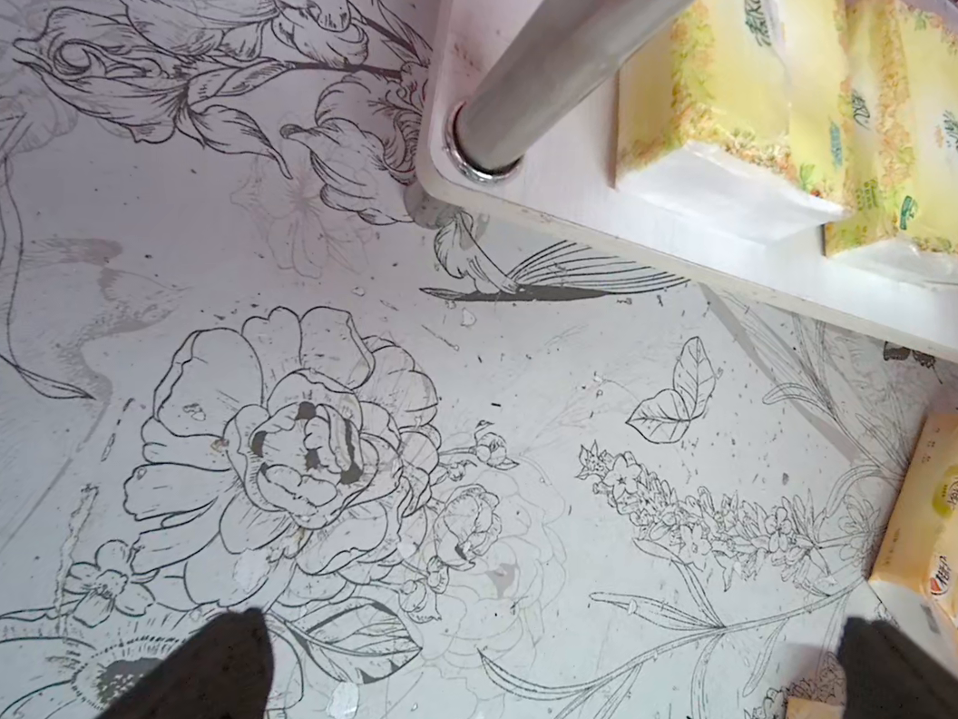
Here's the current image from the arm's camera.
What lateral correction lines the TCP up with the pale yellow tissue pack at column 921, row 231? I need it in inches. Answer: 6 in right.
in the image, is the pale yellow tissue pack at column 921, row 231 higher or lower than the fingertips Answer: Higher.
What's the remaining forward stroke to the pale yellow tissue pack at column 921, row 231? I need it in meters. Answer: About 0.20 m.
